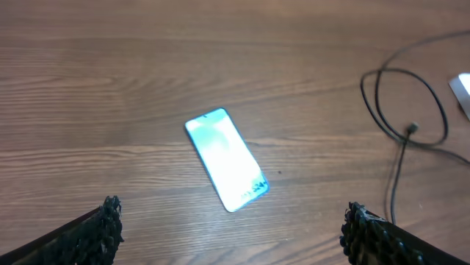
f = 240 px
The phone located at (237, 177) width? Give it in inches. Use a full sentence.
Measured across, the phone located at (237, 177) comes to 2.9 inches.
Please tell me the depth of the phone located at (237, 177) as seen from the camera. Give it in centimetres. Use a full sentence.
The distance from the camera to the phone located at (237, 177) is 36.7 centimetres.
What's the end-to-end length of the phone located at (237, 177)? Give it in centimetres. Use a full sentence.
Judging from the image, the phone located at (237, 177) is about 15.7 centimetres long.
